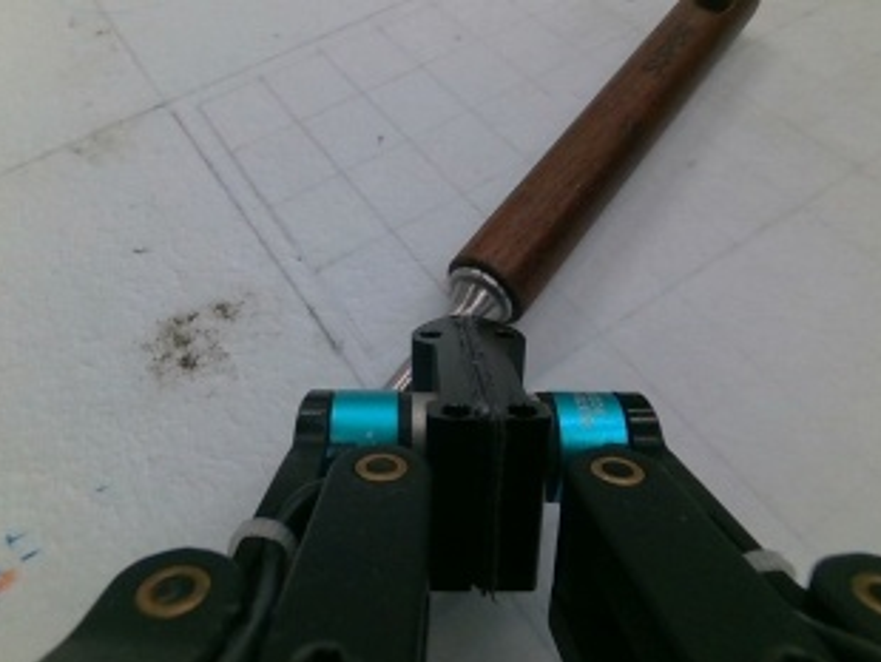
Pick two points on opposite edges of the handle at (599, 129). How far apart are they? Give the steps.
Actual size ≈ 1.6 cm
Opposite edges: (579, 114), (636, 157)
Size in the image = √((636 - 579)² + (157 - 114)²) = 71 px
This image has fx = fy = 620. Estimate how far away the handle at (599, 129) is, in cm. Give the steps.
Depth = focal length · actual size / size in the image = 620 · 1.6 / 71 = 14.0 cm
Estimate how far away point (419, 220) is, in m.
0.143
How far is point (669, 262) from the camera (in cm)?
13.2
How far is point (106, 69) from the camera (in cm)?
18.3
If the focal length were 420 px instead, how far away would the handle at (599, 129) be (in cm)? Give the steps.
Depth = focal length · actual size / size in the image = 420 · 1.6 / 71 = 9.5 cm
